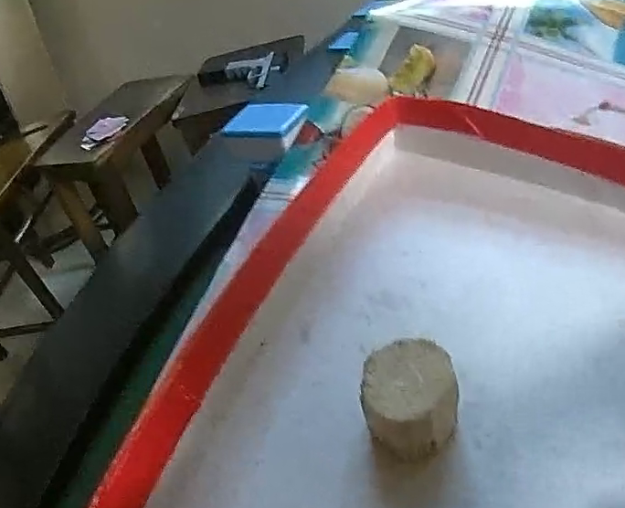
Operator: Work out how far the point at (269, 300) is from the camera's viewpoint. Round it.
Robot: 19 cm
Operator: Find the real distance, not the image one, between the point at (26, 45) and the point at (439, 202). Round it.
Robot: 161 cm
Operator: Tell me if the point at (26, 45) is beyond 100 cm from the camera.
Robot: yes
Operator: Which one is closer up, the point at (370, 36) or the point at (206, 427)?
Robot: the point at (206, 427)
